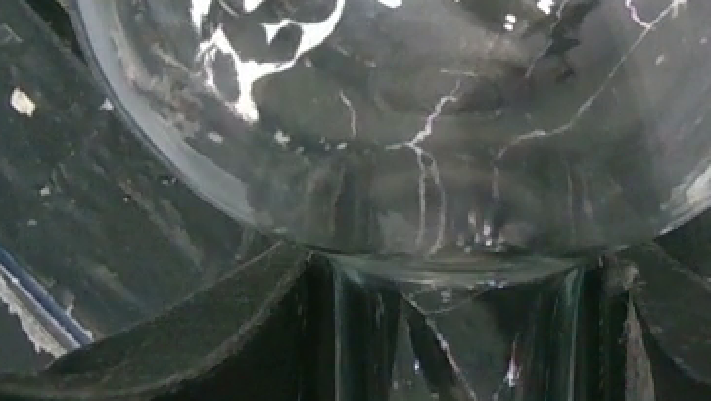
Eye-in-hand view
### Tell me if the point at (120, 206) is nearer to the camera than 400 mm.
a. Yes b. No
a. Yes

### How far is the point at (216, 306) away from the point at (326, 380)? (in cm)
1.9 cm

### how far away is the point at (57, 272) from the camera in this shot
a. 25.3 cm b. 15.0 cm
a. 25.3 cm

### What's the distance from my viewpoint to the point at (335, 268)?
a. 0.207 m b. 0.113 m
b. 0.113 m

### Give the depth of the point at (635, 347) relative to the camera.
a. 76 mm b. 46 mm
a. 76 mm

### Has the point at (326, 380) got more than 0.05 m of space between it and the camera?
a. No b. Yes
b. Yes

